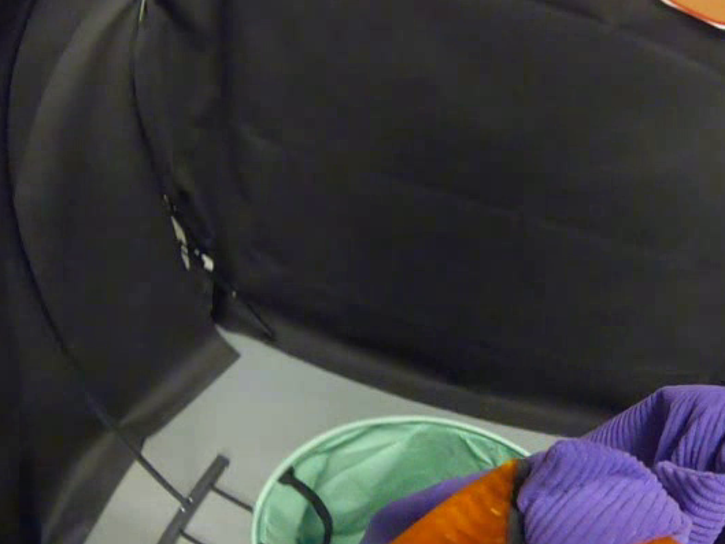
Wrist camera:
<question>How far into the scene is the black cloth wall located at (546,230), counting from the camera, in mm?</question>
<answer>approximately 661 millimeters</answer>
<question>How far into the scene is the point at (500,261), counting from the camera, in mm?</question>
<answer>approximately 723 millimeters</answer>
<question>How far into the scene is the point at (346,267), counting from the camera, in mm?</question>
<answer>approximately 836 millimeters</answer>
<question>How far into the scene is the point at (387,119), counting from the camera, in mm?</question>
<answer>approximately 643 millimeters</answer>
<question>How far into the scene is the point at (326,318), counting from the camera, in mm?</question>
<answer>approximately 933 millimeters</answer>
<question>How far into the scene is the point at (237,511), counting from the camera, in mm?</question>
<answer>approximately 619 millimeters</answer>
